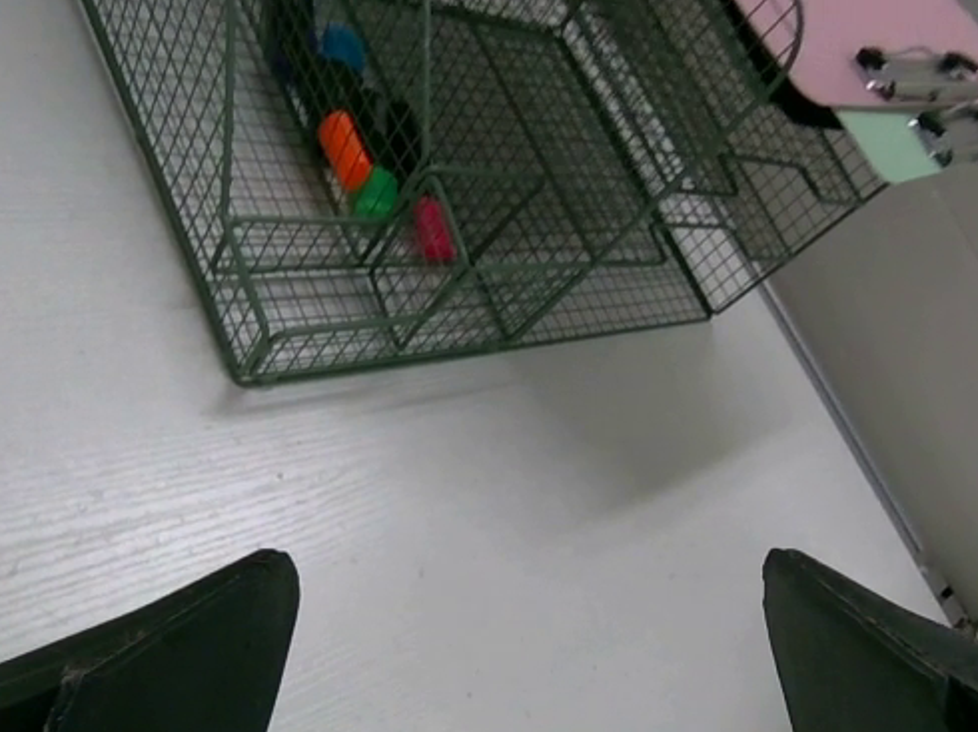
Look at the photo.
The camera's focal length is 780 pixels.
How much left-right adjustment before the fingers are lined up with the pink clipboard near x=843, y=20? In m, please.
My estimate is 0.146 metres right.

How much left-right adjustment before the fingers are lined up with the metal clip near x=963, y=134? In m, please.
My estimate is 0.216 metres right.

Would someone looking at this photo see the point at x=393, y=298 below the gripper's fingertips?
No.

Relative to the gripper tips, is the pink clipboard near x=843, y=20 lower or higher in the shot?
In the shot, the pink clipboard near x=843, y=20 appears higher than the gripper tips.

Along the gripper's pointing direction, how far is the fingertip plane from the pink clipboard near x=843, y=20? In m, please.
It's 0.329 metres.

